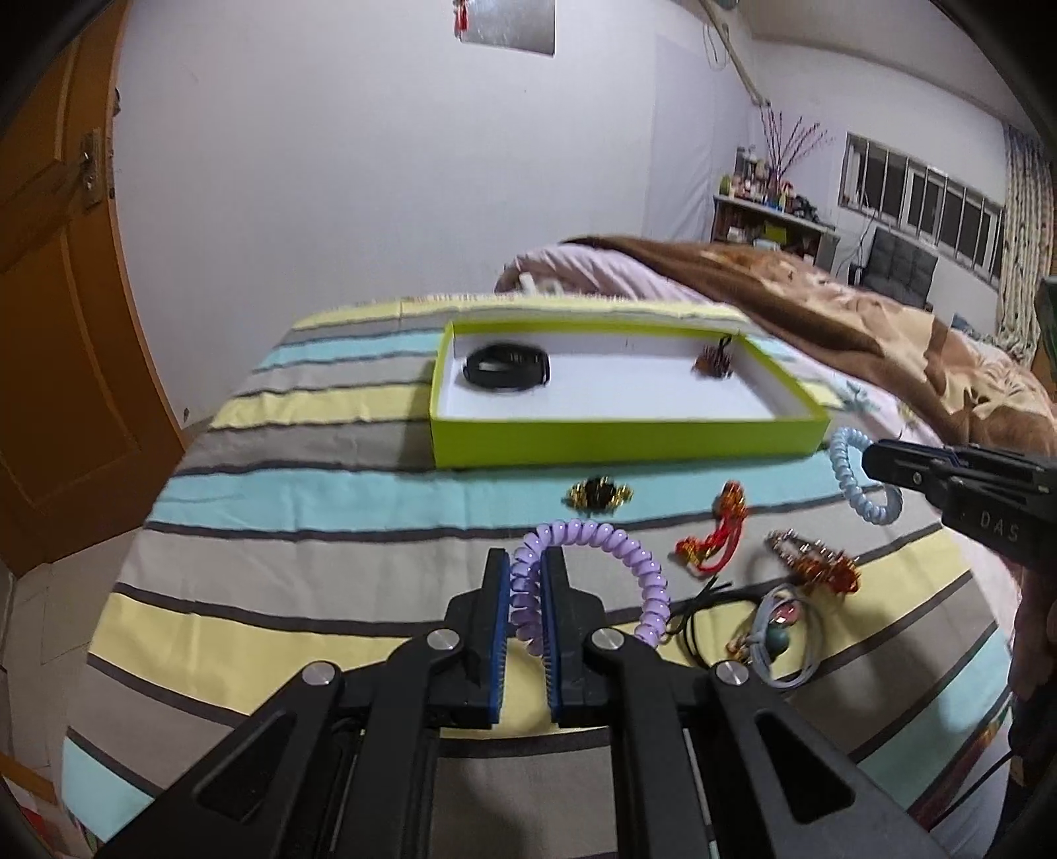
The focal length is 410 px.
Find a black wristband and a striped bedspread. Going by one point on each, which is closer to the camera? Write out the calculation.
Black wristband: pixel (493, 374), depth ≈ 29.1 cm
Striped bedspread: pixel (306, 532), depth ≈ 19.1 cm
Depths: 19.1 < 29.1
Answer: striped bedspread
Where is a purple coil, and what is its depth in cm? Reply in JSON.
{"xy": [574, 532], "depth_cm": 13.1}
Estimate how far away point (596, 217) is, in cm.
151.6
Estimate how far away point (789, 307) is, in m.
0.613
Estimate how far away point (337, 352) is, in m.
0.353
